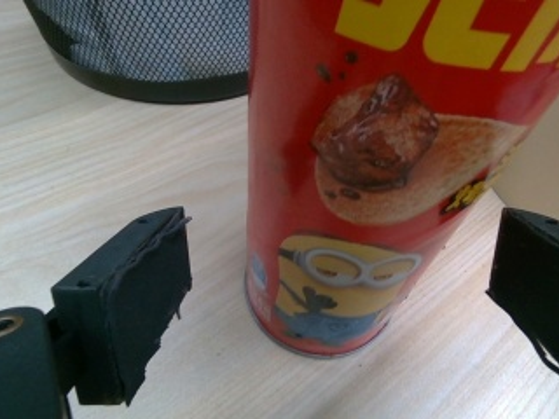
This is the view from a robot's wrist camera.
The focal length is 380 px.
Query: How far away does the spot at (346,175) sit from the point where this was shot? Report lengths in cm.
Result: 7.2 cm
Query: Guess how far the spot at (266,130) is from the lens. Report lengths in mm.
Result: 80 mm
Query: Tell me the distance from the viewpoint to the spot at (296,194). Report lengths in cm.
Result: 8.4 cm
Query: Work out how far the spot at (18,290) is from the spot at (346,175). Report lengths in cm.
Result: 16.1 cm
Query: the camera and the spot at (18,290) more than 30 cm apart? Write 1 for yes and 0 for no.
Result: 0
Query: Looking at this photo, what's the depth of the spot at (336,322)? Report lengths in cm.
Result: 11.9 cm
